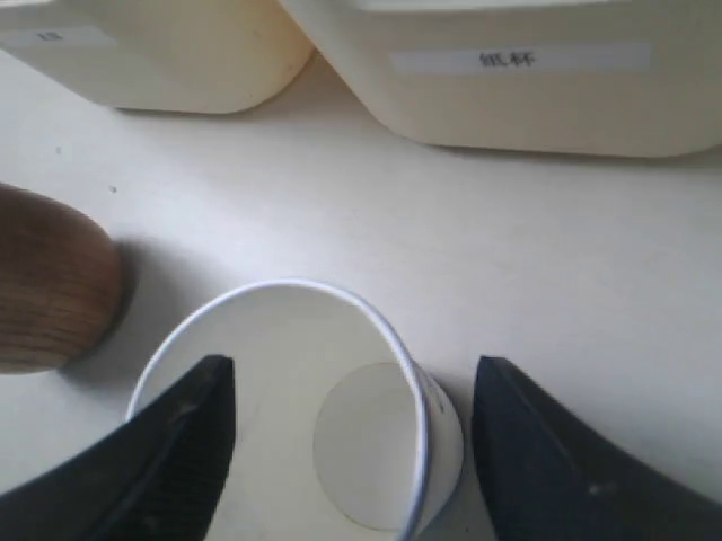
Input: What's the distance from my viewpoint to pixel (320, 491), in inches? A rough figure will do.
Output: about 8 in
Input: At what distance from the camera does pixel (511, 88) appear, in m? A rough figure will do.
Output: about 0.16 m
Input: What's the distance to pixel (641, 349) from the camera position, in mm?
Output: about 171 mm
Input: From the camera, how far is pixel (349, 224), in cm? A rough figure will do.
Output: about 23 cm
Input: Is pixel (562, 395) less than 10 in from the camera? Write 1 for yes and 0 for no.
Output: 1
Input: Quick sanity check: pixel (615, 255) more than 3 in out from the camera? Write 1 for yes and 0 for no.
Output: 1
